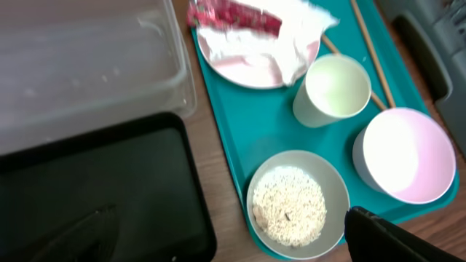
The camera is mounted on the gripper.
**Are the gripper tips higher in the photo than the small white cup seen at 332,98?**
No

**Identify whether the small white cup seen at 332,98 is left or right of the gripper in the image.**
Right

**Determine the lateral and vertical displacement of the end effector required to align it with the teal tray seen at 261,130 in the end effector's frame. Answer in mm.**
Right 39 mm, down 75 mm

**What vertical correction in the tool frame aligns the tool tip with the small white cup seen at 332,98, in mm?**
Down 32 mm

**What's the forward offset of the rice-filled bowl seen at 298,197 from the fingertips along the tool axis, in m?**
Roughly 0.167 m

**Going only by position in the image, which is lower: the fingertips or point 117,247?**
Point 117,247

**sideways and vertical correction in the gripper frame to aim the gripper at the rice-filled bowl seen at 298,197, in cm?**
Right 8.5 cm, down 14.0 cm

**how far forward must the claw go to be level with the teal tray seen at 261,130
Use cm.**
Roughly 23.3 cm

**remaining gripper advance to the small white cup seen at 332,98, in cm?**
Roughly 24.7 cm

